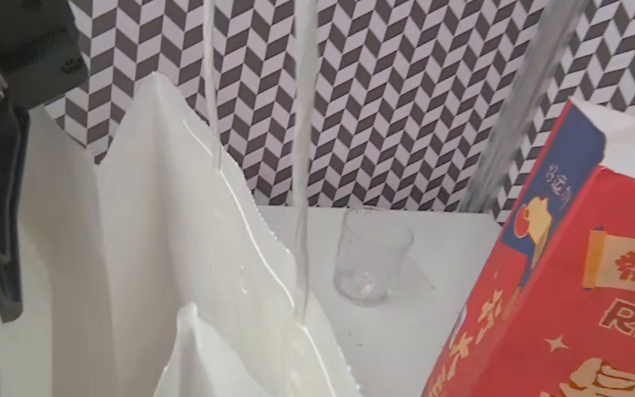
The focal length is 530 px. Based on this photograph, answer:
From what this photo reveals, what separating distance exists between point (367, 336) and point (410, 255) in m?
0.17

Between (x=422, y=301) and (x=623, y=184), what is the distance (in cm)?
36.8

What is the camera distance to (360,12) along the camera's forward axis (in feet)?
2.11

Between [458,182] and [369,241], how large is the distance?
344 mm

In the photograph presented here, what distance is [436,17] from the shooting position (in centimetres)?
68.7

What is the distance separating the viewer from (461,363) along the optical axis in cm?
36.7

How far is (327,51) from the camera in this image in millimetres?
653

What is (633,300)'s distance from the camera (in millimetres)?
282

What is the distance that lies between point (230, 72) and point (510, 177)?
16.14 inches

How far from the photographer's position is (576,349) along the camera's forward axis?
0.30 meters

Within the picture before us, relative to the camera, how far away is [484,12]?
27.89 inches

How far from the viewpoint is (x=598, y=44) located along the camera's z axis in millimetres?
667

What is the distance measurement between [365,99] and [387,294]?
0.25 m

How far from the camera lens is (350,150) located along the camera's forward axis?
743 mm

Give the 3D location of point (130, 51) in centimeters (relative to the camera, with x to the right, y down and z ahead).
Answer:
(-20.6, -15.1, 55.2)

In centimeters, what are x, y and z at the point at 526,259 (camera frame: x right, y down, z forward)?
(11.4, 3.2, 32.5)

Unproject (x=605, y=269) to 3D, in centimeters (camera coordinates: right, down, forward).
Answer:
(13.3, 3.1, 28.0)

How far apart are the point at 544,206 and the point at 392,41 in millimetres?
396
